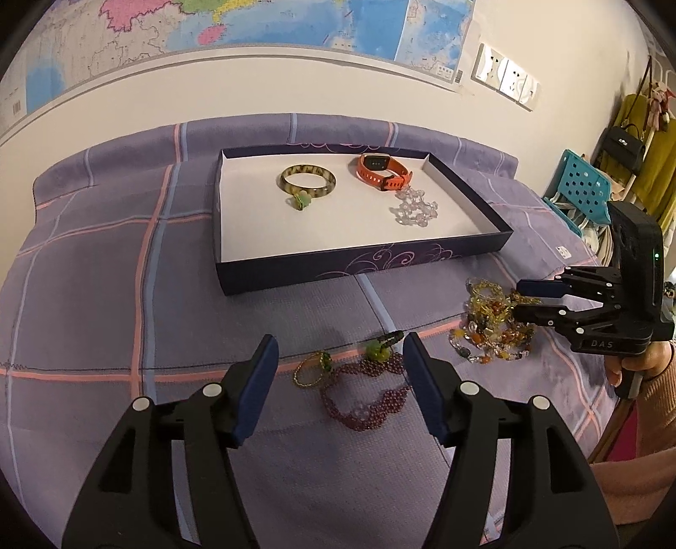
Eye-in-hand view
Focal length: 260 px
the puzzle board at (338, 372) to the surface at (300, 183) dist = Not in this picture.
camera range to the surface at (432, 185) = 13.4 inches.
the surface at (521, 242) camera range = 11.6 inches.
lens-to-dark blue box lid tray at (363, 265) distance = 7.7 inches.
